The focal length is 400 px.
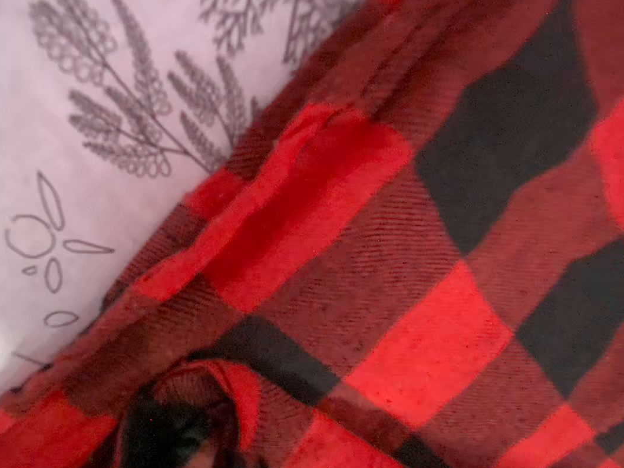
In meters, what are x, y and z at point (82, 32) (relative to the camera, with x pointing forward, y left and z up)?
(0.056, 0.035, 0.029)

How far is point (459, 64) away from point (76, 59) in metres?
0.07

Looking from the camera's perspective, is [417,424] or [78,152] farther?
[417,424]

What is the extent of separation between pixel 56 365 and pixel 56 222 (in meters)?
0.03

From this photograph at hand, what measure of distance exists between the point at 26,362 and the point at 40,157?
4.1 cm

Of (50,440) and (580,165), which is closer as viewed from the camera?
(50,440)

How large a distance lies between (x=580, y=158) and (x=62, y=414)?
0.13 m

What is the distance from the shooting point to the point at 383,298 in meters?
0.10

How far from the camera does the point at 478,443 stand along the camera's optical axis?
5.75 inches

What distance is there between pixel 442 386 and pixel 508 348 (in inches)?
0.93

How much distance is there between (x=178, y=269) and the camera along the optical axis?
0.07 m

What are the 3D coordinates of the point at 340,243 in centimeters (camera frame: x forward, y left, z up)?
(8.6, -0.5, -0.2)

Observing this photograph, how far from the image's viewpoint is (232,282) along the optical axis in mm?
77

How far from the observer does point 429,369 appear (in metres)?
0.12

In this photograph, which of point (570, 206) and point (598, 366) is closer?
point (570, 206)

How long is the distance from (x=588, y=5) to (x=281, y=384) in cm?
9.7

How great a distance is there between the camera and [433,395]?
0.407ft

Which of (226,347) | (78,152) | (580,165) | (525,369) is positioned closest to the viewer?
(78,152)

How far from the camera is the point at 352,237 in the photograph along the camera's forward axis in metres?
0.09

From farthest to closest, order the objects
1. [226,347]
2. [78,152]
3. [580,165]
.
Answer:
[580,165] > [226,347] > [78,152]

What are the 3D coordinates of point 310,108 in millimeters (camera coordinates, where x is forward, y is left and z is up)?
(73, 1, 21)

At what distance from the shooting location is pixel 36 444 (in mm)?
71

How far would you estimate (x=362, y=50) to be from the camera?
0.08 meters
